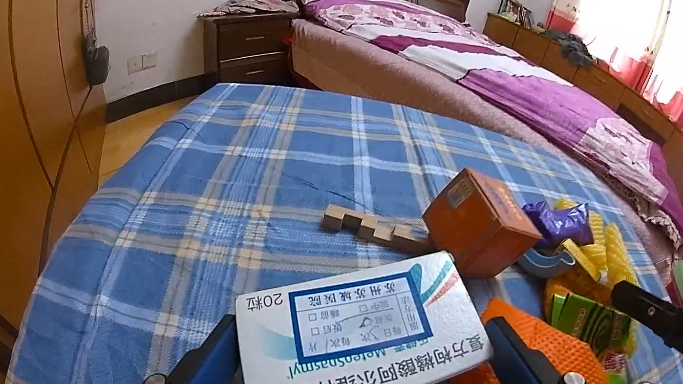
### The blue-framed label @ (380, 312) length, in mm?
about 47 mm

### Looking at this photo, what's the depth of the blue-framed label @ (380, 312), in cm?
about 10.4 cm

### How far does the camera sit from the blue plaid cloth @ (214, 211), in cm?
about 17.4 cm

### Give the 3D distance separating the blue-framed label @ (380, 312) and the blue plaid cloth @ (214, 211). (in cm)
about 13.0 cm

